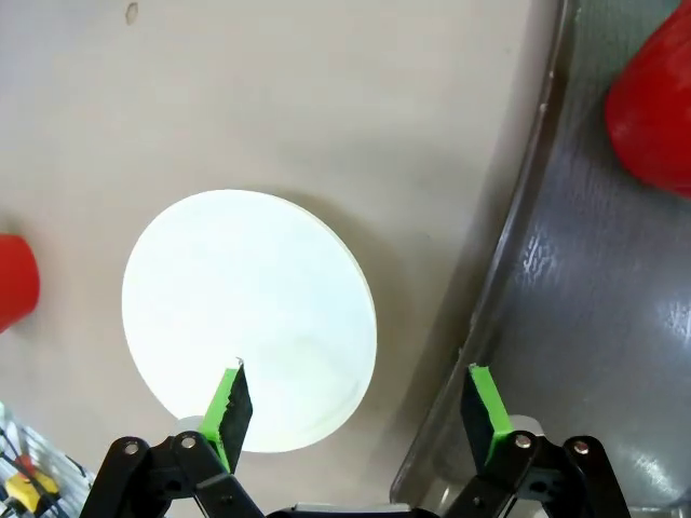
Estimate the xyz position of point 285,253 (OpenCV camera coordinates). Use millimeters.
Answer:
(-24, -5, 142)

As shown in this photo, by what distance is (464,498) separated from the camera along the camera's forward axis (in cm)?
7.2

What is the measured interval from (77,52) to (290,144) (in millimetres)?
170

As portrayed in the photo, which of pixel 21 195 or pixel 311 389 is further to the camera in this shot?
pixel 21 195

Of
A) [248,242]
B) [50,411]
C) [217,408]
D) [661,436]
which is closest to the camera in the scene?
[217,408]

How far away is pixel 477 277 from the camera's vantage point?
0.586ft

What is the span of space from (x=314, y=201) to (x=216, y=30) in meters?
0.11

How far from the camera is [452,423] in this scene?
7.55 inches

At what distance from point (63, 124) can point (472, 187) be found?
0.814 ft

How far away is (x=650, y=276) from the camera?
0.16 m

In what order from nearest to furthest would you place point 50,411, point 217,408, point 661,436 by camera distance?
1. point 217,408
2. point 661,436
3. point 50,411

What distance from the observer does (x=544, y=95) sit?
134mm

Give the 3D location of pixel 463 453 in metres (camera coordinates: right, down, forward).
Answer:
(0.063, 0.104, 0.195)

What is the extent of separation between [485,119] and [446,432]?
0.522ft

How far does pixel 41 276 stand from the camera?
8.56 inches

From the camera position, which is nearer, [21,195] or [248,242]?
[248,242]

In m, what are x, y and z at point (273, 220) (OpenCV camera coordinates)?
(-0.028, -0.017, 0.138)

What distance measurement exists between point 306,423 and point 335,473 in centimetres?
8.0

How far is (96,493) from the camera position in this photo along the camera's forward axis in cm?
6.7

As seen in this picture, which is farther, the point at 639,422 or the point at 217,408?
the point at 639,422

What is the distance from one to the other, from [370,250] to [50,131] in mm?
225

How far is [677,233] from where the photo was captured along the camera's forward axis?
0.16m

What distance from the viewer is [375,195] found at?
0.18 m
